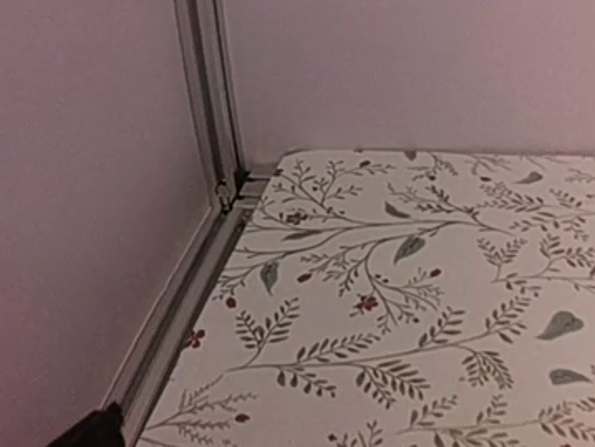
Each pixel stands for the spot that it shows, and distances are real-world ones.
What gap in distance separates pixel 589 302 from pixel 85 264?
0.307 m

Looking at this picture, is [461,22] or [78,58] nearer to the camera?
[78,58]

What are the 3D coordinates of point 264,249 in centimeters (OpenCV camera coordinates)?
(-2.3, 1.8, 39.6)

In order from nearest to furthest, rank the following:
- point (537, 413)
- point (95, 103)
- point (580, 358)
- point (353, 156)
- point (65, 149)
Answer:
point (537, 413) → point (580, 358) → point (65, 149) → point (95, 103) → point (353, 156)

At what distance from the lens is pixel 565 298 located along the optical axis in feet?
1.044

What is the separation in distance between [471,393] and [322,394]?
77 mm

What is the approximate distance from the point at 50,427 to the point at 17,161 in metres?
0.147

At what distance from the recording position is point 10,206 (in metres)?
0.263

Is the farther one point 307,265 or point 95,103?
point 307,265

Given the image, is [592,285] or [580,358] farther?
[592,285]

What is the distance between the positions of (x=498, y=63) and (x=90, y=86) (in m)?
0.313

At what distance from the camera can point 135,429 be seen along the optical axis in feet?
0.959

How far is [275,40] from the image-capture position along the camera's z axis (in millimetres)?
458

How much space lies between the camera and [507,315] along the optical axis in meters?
0.315

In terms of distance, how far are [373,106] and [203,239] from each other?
0.184 meters

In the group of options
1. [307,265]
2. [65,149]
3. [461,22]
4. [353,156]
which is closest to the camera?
[65,149]

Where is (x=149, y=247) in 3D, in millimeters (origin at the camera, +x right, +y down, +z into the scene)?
(-109, 19, 409)

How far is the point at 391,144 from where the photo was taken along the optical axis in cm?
49.3

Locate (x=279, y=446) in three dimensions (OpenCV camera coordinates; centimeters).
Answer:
(-1.1, 10.9, 26.5)

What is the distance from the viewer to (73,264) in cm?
31.9

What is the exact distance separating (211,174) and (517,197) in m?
0.267

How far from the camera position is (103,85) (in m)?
0.341

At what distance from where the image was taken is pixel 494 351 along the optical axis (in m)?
0.295
